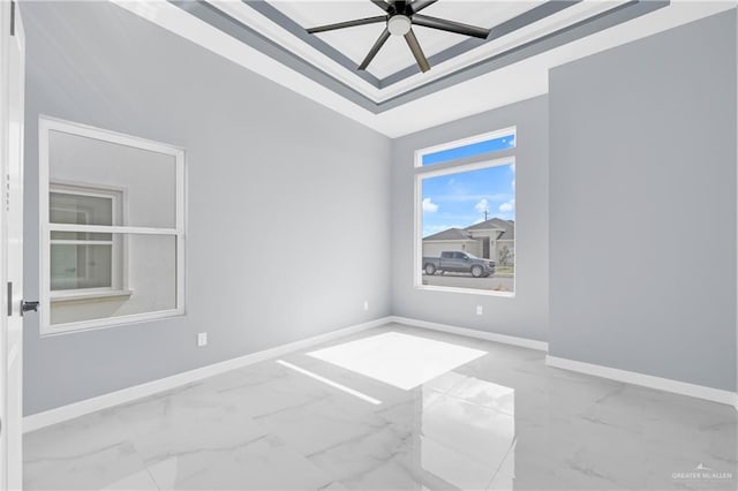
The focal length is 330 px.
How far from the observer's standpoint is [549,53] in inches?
126

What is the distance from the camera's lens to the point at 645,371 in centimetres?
297

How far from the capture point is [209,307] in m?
3.14

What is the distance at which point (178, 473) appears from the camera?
1.80 metres

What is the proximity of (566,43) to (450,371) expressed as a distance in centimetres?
328

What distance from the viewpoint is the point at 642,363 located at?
2990 mm

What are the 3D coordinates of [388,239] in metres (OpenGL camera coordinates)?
(0.31, 0.10, -5.46)

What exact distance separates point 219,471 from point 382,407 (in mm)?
1178

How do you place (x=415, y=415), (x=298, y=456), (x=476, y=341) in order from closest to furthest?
1. (x=298, y=456)
2. (x=415, y=415)
3. (x=476, y=341)

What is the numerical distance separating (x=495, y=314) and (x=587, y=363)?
1227 millimetres

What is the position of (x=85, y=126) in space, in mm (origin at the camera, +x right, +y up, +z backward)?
(-2091, 882, -2465)

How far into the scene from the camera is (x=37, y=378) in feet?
7.32

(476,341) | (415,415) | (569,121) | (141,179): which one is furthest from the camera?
(476,341)

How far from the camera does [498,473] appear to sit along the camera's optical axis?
71.1 inches

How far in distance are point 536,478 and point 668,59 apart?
352cm

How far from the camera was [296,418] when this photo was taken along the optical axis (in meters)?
2.38

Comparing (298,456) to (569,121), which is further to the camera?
(569,121)

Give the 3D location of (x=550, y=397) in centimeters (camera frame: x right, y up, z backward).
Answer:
(148, -124, -272)

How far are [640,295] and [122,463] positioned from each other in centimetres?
408

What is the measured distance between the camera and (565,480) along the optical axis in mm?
1742

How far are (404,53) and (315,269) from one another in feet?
8.94

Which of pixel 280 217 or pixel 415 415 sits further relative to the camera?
pixel 280 217

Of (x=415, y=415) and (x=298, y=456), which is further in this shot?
(x=415, y=415)
